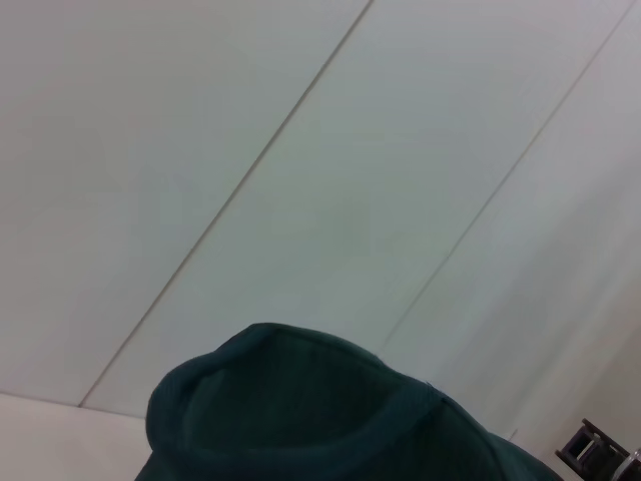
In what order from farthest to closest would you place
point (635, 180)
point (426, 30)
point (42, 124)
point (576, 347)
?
point (576, 347), point (635, 180), point (426, 30), point (42, 124)

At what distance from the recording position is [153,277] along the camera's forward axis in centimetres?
51.2

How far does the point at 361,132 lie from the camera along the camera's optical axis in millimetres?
587

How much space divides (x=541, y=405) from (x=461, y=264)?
76.6 centimetres

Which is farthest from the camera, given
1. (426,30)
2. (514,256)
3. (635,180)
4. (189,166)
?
(635,180)

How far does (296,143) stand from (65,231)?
20.8cm

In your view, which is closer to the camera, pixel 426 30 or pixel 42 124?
pixel 42 124

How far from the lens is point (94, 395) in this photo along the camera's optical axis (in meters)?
0.537

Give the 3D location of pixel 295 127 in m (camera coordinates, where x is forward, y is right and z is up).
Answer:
(0.531, -0.016, 0.101)

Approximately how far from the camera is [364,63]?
54.4 centimetres

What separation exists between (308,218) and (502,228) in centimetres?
39.4

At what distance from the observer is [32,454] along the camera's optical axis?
1.416 ft

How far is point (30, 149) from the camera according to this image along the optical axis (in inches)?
15.63

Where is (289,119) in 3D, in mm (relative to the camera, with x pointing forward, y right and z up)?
(521, -21, 106)

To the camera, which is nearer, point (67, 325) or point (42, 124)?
point (42, 124)

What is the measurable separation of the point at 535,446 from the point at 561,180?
0.949 metres

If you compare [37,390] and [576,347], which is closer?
[37,390]

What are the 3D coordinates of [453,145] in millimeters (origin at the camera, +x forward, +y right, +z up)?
(699, 159, 112)

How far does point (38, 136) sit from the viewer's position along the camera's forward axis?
0.396m

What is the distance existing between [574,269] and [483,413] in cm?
33.2

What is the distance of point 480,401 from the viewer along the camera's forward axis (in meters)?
1.167

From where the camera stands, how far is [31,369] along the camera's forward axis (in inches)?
18.89

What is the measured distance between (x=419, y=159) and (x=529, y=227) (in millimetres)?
350
